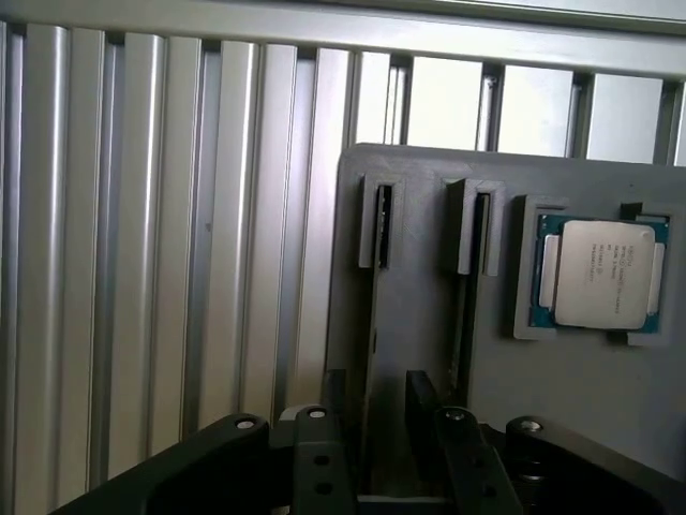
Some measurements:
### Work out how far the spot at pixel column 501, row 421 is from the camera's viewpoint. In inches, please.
Approximately 7.1 inches.

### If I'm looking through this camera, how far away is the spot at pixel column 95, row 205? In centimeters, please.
Around 18.2 centimeters.

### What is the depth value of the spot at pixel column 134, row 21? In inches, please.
The depth is 7.0 inches.

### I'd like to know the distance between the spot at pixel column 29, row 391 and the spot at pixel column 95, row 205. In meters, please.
Around 0.088 meters, point to point.

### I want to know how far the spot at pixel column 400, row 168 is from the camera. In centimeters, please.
Looks like 17.6 centimeters.

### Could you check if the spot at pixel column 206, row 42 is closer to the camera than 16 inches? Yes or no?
Yes.

